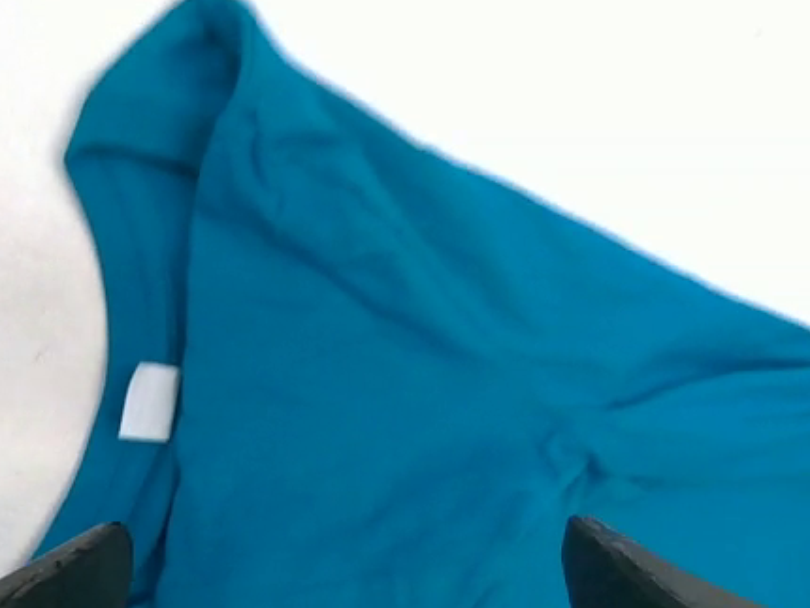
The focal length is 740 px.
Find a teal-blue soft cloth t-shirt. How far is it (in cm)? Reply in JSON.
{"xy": [434, 371], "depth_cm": 30.5}
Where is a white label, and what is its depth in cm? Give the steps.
Position in the image: (153, 392)
Endpoints: (143, 441), (156, 363)
Apparent size = sqrt((156 - 143)^2 + (441 - 363)^2) = 79 px
True size: about 2.7 cm
Distance = focal length * true size / apparent size = 740 * 2.7 / 79 = 25.3 cm
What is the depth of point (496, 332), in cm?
31.9
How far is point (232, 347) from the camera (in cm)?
26.5
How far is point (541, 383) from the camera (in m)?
0.331
